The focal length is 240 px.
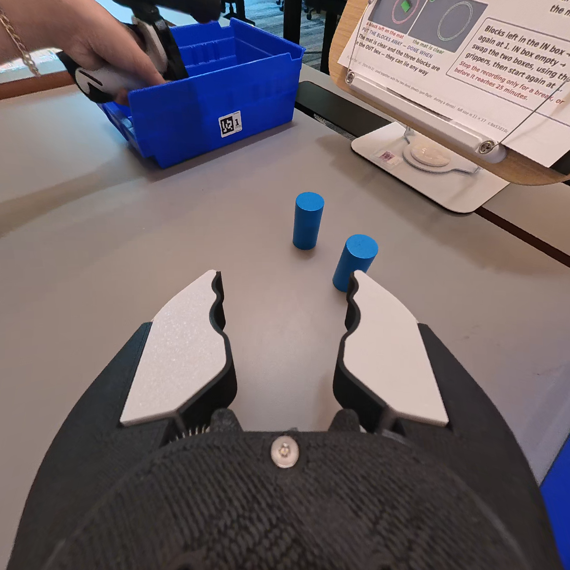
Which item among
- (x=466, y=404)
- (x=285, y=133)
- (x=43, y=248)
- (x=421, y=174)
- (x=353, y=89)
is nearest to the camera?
(x=466, y=404)

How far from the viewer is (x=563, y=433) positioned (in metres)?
0.196

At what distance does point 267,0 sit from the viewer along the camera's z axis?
4.017 m

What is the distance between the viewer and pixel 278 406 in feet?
0.663

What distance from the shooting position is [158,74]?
12.05 inches

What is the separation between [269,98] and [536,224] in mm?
437

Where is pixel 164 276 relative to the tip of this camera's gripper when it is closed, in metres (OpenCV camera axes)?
(-0.135, -0.002, 0.123)

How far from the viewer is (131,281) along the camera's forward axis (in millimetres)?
263

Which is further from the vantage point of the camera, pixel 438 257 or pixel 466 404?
pixel 438 257

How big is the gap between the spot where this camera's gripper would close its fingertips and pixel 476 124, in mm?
258

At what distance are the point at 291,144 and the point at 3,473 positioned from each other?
50.1 cm

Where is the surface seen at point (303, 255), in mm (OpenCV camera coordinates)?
(23, -35, 289)

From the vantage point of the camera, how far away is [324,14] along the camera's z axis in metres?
3.698

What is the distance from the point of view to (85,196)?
334 millimetres

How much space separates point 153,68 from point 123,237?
0.212 metres

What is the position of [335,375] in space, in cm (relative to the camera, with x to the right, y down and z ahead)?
(1.6, 2.9, 7.8)

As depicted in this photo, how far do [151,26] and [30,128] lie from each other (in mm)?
329

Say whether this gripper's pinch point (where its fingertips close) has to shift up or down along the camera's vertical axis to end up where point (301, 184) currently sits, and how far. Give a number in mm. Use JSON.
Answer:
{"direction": "up", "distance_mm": 143}

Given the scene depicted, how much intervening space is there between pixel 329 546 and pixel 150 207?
1.233 feet

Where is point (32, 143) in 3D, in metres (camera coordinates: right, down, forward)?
(-0.419, -0.234, 0.397)

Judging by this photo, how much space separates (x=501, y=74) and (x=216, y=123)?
34.6 cm

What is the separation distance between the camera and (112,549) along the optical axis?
3.8cm

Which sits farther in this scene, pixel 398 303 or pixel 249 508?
pixel 398 303

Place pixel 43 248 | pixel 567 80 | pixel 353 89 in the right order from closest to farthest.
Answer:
pixel 567 80
pixel 43 248
pixel 353 89

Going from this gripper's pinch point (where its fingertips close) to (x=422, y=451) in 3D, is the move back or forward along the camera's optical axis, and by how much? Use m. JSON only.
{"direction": "back", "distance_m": 0.091}

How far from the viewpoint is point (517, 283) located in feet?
0.900

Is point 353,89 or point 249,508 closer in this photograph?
point 249,508
